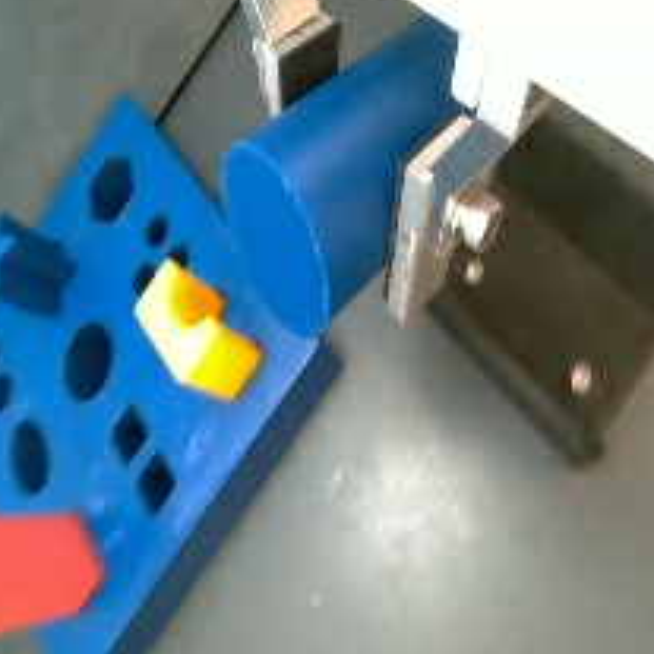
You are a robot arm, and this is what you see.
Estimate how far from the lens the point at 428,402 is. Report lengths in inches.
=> 12.2 in, roughly.
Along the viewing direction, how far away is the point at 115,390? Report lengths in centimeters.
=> The point at 115,390 sits about 32.8 cm away.
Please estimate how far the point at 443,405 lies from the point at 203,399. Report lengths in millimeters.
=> Roughly 148 mm in a straight line.
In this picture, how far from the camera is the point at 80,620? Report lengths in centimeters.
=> 30.4 cm from the camera.
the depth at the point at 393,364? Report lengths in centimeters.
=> Close to 32.2 cm.
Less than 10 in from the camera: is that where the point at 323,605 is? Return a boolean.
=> false
